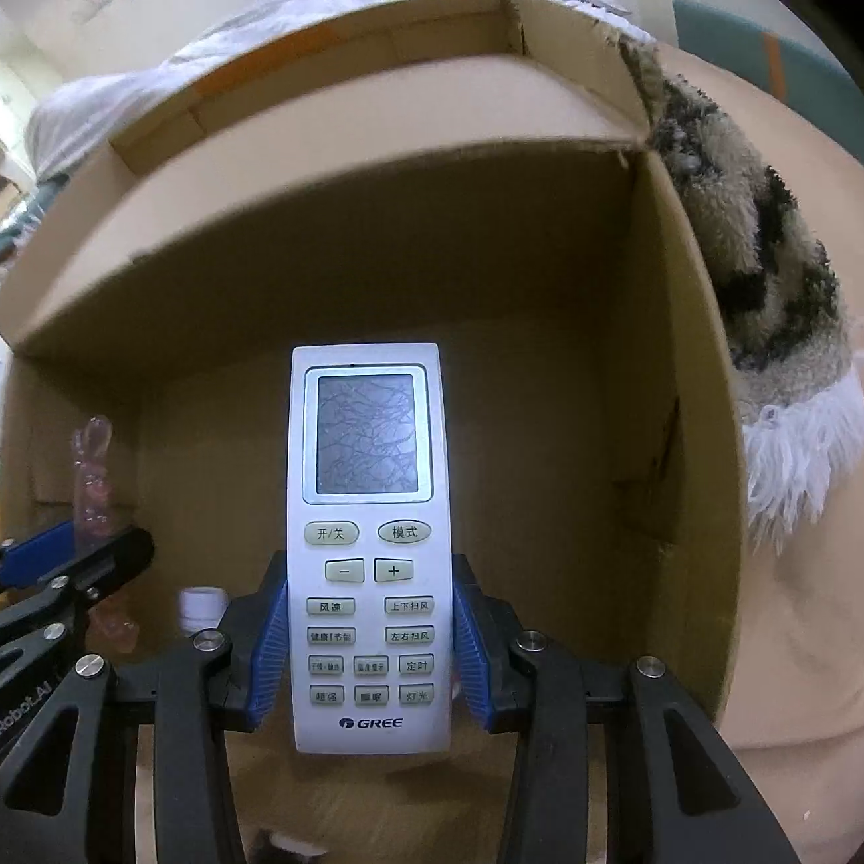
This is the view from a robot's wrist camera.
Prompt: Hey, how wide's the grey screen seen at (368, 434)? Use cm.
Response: 2.7 cm

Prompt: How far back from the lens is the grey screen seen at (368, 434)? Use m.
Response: 0.112 m

